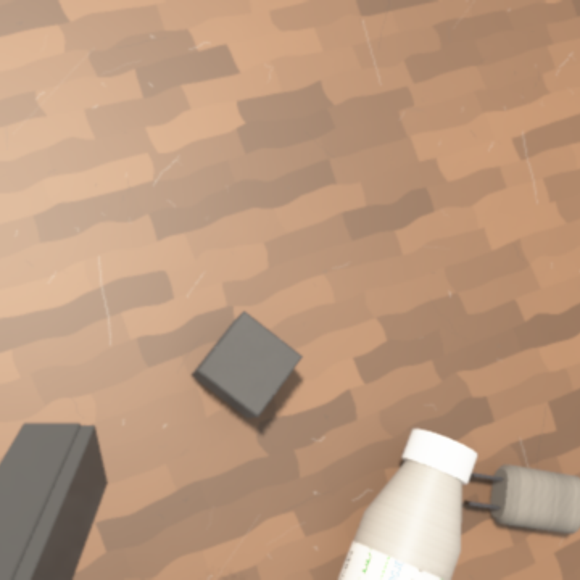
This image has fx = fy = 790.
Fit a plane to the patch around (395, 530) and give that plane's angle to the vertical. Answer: 52°.
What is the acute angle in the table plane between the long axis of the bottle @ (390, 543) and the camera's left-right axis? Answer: 66°.
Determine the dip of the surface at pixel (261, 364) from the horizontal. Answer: 0°.
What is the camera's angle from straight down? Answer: 15°.
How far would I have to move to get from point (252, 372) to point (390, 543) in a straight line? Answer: 88 millimetres.
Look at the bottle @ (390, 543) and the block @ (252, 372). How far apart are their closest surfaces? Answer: 60 millimetres.
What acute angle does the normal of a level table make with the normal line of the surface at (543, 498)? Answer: 0°.
